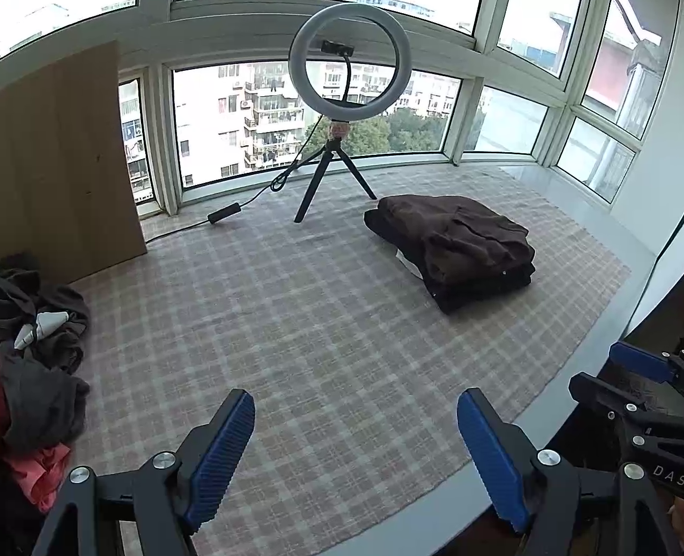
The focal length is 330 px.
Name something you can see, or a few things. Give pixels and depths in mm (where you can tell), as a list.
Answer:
- black tripod [345,121]: 590 mm
- wooden panel [44,158]
- pink checked cloth [308,316]: 468 mm

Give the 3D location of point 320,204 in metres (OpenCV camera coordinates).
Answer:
(-0.048, -0.162, 0.706)

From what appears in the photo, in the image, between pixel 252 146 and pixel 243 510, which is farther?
pixel 252 146

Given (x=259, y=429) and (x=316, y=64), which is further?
(x=316, y=64)

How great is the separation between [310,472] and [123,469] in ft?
0.740

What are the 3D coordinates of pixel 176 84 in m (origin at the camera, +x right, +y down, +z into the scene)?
(-0.336, -0.396, 0.508)

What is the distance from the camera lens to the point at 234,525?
247 millimetres

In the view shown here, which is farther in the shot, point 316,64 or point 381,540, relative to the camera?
point 316,64

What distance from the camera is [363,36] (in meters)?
0.561

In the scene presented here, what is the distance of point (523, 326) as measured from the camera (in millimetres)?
506

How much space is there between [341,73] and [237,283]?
1.824 feet

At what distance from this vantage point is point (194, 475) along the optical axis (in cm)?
6.7

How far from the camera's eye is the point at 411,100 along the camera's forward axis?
0.856 metres

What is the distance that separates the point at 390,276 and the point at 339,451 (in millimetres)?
314

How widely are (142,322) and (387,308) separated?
0.381m

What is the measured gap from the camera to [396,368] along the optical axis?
41.9 cm

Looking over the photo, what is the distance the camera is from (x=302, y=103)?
2.292ft

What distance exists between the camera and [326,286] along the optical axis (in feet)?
1.707
